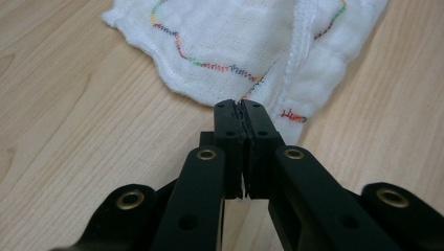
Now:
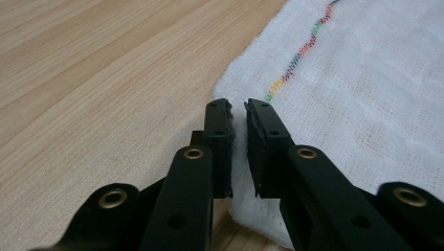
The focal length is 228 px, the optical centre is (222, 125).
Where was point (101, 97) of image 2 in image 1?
[84, 22]
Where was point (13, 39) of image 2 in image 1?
out of view
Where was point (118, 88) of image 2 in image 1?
[94, 15]
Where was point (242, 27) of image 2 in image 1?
out of view
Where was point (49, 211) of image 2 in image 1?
[61, 82]
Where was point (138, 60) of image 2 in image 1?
out of view
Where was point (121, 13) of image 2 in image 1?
out of view
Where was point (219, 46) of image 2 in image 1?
out of view
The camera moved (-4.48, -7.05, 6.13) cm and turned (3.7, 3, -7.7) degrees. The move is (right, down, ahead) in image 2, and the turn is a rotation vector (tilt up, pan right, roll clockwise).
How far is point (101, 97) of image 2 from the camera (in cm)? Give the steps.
In image 1: (84, 22)
Lens distortion: small
With the camera's turn undone = (84, 22) rotated by (-3.7, -3, 7.7) degrees = (86, 18)
Shift in y = 18 − 97 = -79 px
Pixels from centre = 18 − 125 = -107 px
Depth = (focal length × move down − pixels from centre × move ahead) ÷ shift = (228 × (-7.05) − (-107) × 6.13) ÷ (-79) = (-1607.4 − (-655.91)) ÷ (-79) = -951.49 ÷ (-79) = 12.0 cm
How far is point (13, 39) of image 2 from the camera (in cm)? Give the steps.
In image 1: out of view, so can't triangulate
Estimated depth ≈ 12.9 cm
